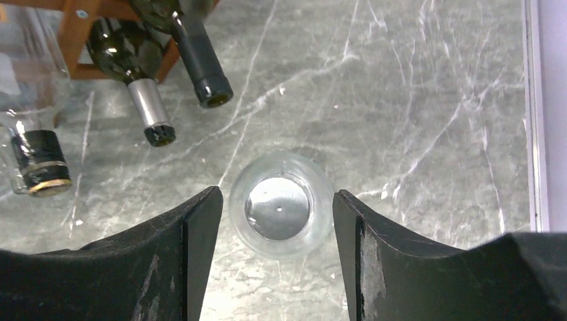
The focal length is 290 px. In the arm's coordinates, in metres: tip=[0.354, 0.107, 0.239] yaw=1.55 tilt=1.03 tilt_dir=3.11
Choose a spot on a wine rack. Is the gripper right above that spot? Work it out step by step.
Wine rack: pixel (71, 43)
Spot straight below the gripper: (283, 201)
Error right in the image: about -0.195 m
Error up in the image: about 0.143 m
Image right, in the arm's axes = (cos(yaw), sin(yaw)) = (cos(1.55), sin(1.55)) = (0.021, 1.000)
Image up, in the arm's axes = (-sin(yaw), cos(yaw)) = (-1.000, 0.021)
Move = error right * image right + error up * image up = -0.195 * (0.021, 1.000) + 0.143 * (-1.000, 0.021) = (-0.147, -0.192) m
Goal = tip + move = (0.354, 0.107) + (-0.147, -0.192) = (0.207, -0.085) m
Length of the move = sqrt((-0.147)^2 + (-0.192)^2) = 0.242 m
Lined up (within 0.02 m)? 0.242 >= 0.02, so no
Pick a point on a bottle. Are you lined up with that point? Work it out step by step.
Bottle: pixel (124, 49)
Spot straight below the gripper: (283, 201)
Error right in the image: about -0.164 m
Error up in the image: about 0.155 m
Image right, in the arm's axes = (cos(yaw), sin(yaw)) = (cos(1.55), sin(1.55)) = (0.021, 1.000)
Image up, in the arm's axes = (-sin(yaw), cos(yaw)) = (-1.000, 0.021)
Move = error right * image right + error up * image up = -0.164 * (0.021, 1.000) + 0.155 * (-1.000, 0.021) = (-0.158, -0.161) m
Goal = tip + move = (0.354, 0.107) + (-0.158, -0.161) = (0.196, -0.054) m
Length of the move = sqrt((-0.158)^2 + (-0.161)^2) = 0.226 m
Lined up (within 0.02 m)? 0.226 >= 0.02, so no
